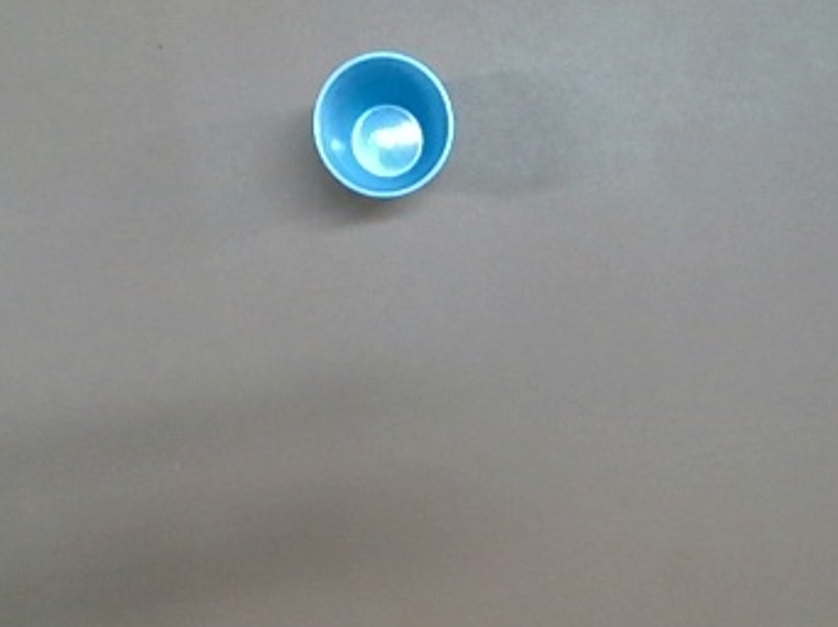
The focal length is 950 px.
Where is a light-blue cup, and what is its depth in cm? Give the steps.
Position in the image: (381, 113)
Endpoints: (383, 52), (383, 197)
Size in the image = 197 - 52 = 145 px
Actual size: about 8.6 cm
Distance from the camera = focal length * actual size / size in the image = 950 * 8.6 / 145 = 56.3 cm
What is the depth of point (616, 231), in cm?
64.5
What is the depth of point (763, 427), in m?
0.668
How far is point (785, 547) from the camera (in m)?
0.683
